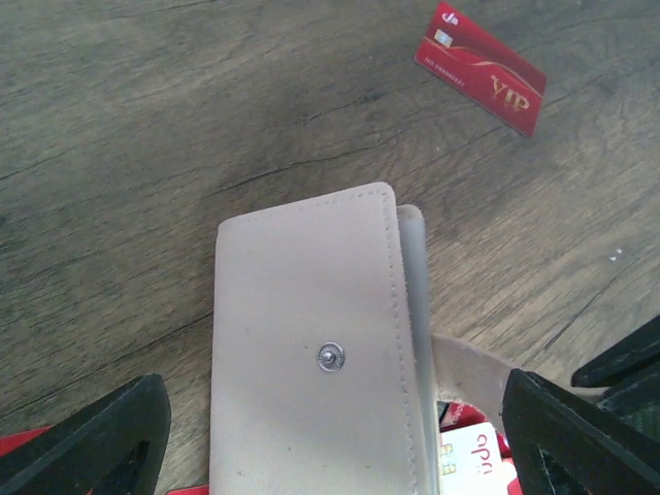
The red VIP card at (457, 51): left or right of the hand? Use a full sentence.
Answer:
Aligning the TCP with the red VIP card at (457, 51) requires a shift to the right.
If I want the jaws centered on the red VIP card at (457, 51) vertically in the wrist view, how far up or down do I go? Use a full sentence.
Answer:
In the eye-in-hand camera, the up/down gap between the gripper's aim and the red VIP card at (457, 51) is 3.1 in up.
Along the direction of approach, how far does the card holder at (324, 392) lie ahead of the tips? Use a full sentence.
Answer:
Along where the gripper points, the separation between its tips and the card holder is 0.8 in.
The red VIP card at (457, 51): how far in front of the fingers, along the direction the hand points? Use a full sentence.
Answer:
To be level with the red VIP card at (457, 51), the gripper must still advance 7.6 in.
